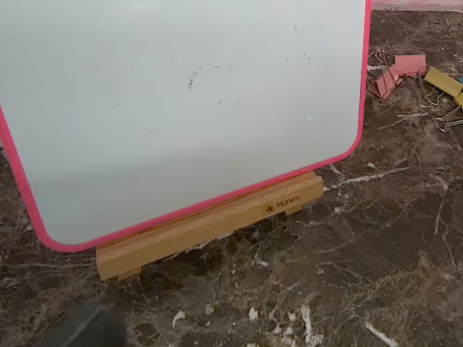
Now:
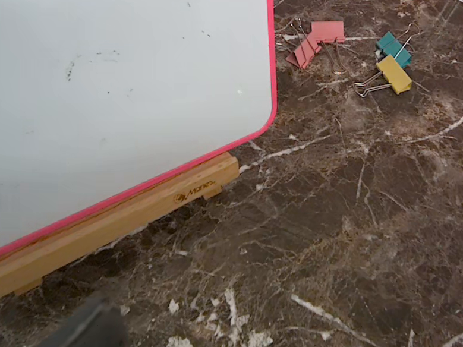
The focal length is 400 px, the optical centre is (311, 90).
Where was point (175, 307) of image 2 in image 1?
[254, 315]
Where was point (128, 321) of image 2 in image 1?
[212, 321]
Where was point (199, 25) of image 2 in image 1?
[302, 47]
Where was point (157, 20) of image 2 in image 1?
[268, 40]
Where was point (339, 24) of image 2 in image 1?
[421, 58]
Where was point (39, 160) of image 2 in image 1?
[157, 157]
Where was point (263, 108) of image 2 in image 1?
[350, 131]
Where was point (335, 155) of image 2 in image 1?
[413, 188]
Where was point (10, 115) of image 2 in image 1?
[141, 114]
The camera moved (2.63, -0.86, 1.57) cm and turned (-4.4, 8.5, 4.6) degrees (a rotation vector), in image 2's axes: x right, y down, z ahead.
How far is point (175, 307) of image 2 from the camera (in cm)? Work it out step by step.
In image 1: (254, 315)
Lens distortion: small, but non-square pixels can throw off triangulation
Estimated depth ≈ 32.9 cm
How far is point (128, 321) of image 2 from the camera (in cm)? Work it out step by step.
In image 1: (212, 321)
Lens distortion: small, but non-square pixels can throw off triangulation
Estimated depth ≈ 31.5 cm
